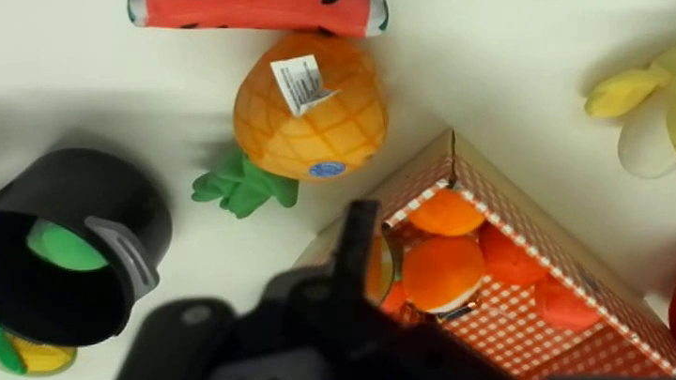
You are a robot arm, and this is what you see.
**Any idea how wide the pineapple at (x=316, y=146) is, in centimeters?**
7.8 centimeters

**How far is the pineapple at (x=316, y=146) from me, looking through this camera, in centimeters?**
36.5 centimeters

